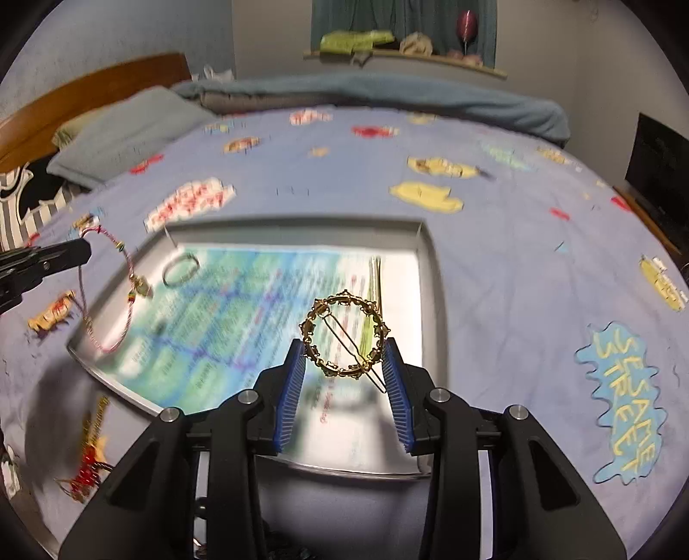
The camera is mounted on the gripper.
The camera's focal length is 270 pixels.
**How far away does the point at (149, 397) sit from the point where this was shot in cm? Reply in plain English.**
The camera is 14.3 cm from the point at (149, 397).

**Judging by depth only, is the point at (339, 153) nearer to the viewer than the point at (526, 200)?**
no

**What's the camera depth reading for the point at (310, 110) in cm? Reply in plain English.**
I'd estimate 82.2 cm.

